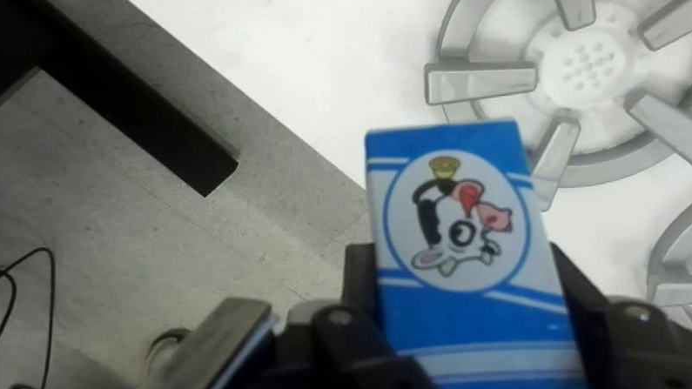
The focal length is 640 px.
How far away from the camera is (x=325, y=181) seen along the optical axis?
91.8 centimetres

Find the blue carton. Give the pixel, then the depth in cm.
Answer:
[476, 264], 13.9 cm

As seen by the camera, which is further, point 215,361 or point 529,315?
point 529,315

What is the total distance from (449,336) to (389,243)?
25 mm

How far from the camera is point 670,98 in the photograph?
0.971ft

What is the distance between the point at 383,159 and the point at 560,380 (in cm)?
6.4

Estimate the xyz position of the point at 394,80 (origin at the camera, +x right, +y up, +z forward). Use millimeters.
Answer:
(23, 55, 309)

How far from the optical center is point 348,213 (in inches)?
37.25

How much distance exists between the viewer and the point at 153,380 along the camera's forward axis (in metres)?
0.10

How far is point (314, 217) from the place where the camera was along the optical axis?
3.134ft

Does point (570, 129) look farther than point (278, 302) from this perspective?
No

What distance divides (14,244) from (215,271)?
13.53 inches

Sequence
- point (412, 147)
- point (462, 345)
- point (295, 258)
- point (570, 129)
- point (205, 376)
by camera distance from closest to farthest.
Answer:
1. point (205, 376)
2. point (462, 345)
3. point (412, 147)
4. point (570, 129)
5. point (295, 258)

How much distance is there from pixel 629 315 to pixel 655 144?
0.679 feet

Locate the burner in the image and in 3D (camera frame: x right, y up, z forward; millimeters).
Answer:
(576, 3), at (93, 77, 262)

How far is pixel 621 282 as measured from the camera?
364mm

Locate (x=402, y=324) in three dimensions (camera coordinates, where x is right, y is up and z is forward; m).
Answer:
(0.012, -0.027, 0.133)

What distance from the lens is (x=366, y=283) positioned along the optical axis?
0.14 metres

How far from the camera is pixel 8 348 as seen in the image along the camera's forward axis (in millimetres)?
1199
